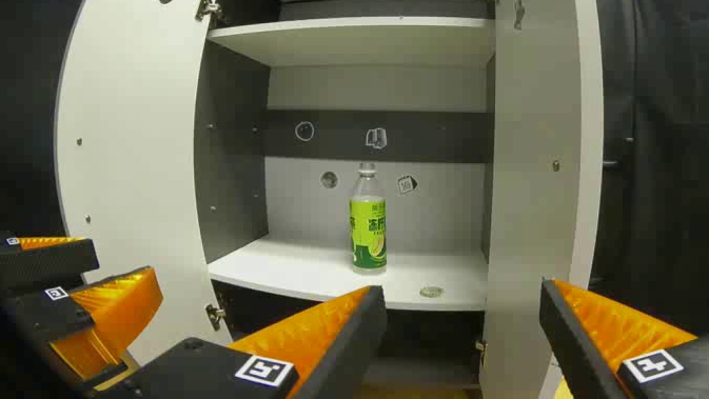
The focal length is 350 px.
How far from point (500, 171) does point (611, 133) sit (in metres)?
0.85

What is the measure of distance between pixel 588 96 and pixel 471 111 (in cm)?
57.4

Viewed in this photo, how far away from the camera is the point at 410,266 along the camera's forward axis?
2.123 feet

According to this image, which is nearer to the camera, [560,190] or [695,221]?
[560,190]

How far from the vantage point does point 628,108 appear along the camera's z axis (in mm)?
833

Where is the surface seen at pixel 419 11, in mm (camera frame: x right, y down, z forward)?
(122, -469, 629)

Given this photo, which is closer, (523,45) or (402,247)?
(523,45)

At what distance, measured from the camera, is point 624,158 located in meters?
0.87

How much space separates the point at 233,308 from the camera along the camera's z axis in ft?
2.04

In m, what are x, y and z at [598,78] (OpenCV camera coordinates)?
(0.135, -0.075, 0.141)

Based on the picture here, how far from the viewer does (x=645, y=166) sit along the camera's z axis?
2.644 ft

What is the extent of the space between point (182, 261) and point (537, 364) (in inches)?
19.38

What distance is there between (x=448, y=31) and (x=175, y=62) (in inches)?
16.35

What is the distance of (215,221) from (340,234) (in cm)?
30.3

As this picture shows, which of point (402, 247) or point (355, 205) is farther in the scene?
point (402, 247)

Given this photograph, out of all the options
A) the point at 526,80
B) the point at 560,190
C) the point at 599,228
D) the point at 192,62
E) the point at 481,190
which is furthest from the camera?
the point at 599,228

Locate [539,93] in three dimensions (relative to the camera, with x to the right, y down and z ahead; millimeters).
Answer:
(142, -92, 221)

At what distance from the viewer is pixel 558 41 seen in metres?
0.17

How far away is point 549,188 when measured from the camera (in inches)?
8.21

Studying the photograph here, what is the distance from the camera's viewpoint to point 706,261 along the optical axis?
0.55 meters

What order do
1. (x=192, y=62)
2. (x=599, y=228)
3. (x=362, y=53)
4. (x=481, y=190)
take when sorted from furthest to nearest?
(x=599, y=228) > (x=481, y=190) > (x=362, y=53) > (x=192, y=62)

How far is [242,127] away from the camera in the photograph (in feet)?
2.18

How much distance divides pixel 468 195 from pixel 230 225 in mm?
514
